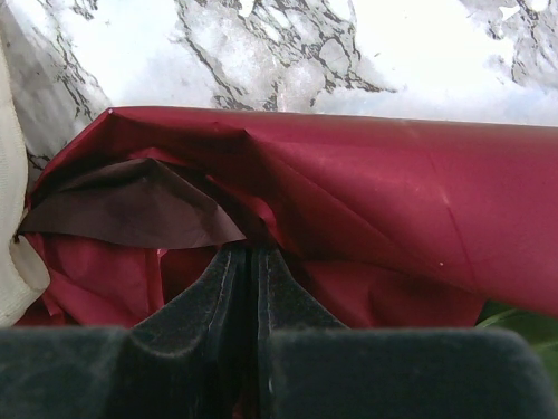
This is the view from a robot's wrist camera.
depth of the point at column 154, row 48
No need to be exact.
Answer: Approximately 0.15 m.
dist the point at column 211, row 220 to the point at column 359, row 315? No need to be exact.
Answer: Best guess: 0.05 m.
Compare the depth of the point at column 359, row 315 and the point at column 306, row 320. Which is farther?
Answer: I'd go with the point at column 359, row 315.
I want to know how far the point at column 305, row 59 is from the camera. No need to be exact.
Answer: The camera is 0.15 m from the point at column 305, row 59.
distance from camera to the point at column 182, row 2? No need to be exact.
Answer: It's roughly 0.15 m from the lens.
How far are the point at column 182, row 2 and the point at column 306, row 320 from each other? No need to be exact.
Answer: Close to 0.12 m.
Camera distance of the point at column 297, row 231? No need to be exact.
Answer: About 0.13 m from the camera.
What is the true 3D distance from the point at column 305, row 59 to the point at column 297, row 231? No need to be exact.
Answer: 0.06 m or so.
